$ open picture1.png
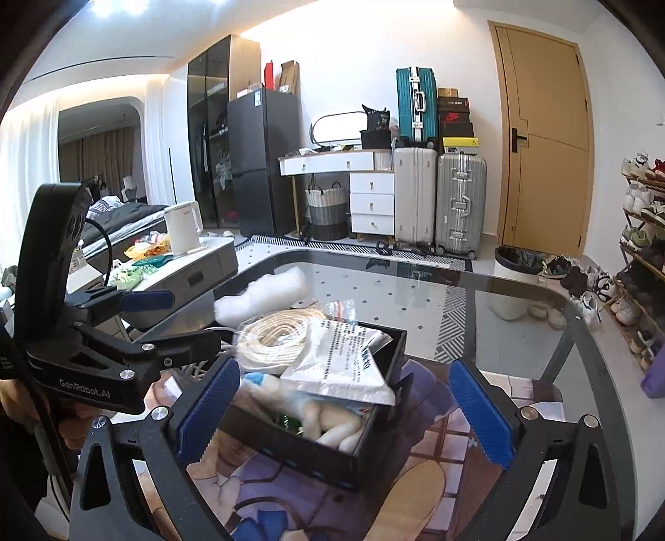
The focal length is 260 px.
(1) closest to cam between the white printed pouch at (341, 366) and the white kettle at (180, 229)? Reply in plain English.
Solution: The white printed pouch, by the look of it.
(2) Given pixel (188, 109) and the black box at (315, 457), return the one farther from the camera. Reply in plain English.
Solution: Pixel (188, 109) is deeper.
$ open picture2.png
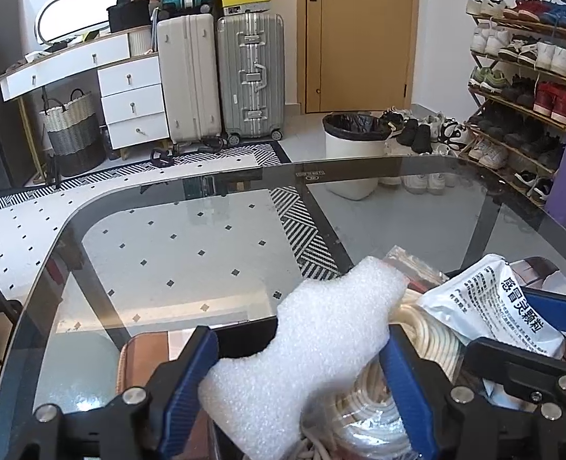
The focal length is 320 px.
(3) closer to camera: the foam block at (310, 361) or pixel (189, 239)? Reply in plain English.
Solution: The foam block at (310, 361) is the nearer one.
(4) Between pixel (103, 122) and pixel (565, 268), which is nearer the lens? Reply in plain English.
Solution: Pixel (565, 268), I think.
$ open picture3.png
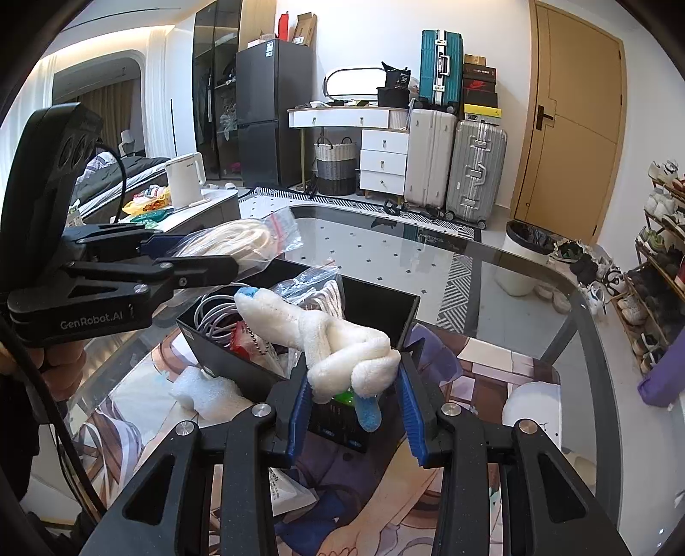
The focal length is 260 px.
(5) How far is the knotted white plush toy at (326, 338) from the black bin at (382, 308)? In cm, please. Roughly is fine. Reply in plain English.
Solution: Approximately 13 cm.
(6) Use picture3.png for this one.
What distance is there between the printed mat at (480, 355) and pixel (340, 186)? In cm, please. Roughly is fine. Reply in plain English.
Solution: About 195 cm.
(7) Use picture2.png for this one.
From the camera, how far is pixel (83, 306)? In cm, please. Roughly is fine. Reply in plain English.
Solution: It's roughly 26 cm from the lens.
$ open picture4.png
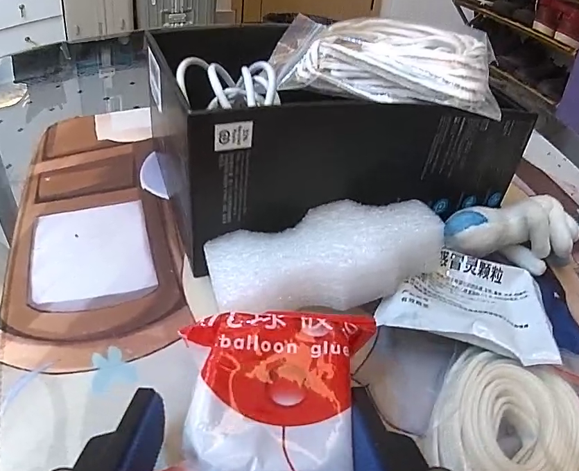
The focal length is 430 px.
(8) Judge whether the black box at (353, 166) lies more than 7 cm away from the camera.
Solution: yes
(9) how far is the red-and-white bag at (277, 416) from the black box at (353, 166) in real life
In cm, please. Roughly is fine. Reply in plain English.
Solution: Roughly 10 cm.
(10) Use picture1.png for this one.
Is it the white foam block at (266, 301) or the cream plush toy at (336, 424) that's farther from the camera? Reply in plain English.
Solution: The white foam block, it's more distant.
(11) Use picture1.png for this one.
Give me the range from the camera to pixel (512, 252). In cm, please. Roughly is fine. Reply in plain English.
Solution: 105 cm, roughly.
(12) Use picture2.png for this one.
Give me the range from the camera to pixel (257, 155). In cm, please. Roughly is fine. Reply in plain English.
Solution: Close to 164 cm.
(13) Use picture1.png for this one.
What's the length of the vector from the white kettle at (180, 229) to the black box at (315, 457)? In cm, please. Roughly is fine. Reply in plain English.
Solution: About 113 cm, straight-line.
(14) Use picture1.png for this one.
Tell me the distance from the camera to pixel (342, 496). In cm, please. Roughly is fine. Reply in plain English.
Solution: About 14 cm from the camera.
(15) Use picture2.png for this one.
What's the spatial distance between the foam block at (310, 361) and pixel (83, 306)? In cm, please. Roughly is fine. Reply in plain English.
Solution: Looks like 25 cm.
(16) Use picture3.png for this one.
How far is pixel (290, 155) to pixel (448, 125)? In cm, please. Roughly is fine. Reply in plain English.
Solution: roughly 133 cm
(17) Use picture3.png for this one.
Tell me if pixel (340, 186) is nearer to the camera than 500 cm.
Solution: yes
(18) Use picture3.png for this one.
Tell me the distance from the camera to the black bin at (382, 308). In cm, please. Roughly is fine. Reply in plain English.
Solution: Somewhere near 24 cm.
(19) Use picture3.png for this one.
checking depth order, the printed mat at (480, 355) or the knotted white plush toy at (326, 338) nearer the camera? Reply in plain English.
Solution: The knotted white plush toy.
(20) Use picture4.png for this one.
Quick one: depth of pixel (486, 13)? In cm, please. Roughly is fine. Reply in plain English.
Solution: 144 cm from the camera.
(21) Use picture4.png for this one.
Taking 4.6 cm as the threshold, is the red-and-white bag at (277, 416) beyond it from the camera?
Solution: yes
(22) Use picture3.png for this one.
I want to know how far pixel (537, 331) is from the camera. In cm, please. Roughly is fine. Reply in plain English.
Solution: 30 cm.
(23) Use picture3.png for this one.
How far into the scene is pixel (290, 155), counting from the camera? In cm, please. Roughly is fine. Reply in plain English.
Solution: It's 199 cm away.
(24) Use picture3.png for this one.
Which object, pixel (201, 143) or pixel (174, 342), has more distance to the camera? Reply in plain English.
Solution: pixel (201, 143)
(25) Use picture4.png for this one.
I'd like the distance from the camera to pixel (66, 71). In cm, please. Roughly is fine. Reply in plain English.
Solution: Its depth is about 38 cm.
